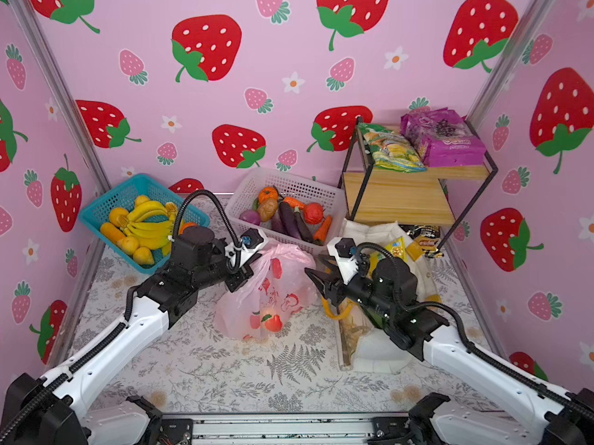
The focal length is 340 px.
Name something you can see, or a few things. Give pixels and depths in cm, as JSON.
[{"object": "small orange pumpkin", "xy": [267, 192], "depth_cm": 117.7}, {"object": "purple eggplant", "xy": [288, 223], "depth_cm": 111.3}, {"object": "purple snack bag", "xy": [442, 137], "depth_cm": 80.1}, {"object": "purple onion", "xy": [252, 216], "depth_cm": 111.6}, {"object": "yellow lemon", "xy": [141, 255], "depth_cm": 103.1}, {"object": "brown potato", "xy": [267, 207], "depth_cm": 111.5}]
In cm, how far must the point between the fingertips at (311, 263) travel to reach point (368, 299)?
15.2
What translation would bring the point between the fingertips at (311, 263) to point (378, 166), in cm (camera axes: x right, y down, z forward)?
15.5, -22.4, 0.9
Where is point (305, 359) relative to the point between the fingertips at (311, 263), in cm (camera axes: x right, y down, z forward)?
0.0, 25.7, 9.7
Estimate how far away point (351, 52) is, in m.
0.894
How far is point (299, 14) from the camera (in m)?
0.834
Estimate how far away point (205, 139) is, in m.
1.111
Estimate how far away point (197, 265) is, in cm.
59.5
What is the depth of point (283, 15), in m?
0.835
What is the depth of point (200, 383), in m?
0.832
